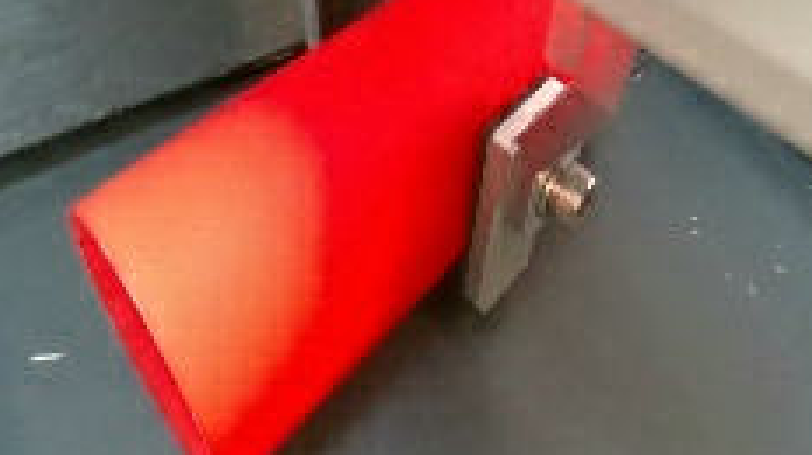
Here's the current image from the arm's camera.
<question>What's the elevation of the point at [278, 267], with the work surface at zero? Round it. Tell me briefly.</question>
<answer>Its height is 0.04 m.</answer>
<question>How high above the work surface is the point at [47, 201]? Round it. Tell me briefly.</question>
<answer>Its height is 0.00 m.</answer>
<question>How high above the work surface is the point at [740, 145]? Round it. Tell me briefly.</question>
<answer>It's 0.00 m up.</answer>
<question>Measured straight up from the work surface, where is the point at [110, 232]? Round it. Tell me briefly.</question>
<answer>Its height is 0.04 m.</answer>
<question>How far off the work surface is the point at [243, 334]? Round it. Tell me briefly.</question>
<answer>It's 0.03 m up.</answer>
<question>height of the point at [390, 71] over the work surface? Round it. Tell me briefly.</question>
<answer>Its height is 0.04 m.</answer>
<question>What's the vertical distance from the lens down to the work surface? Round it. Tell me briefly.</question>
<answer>It's 0.12 m up.</answer>
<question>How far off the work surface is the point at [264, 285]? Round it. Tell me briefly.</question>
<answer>It's 0.04 m up.</answer>
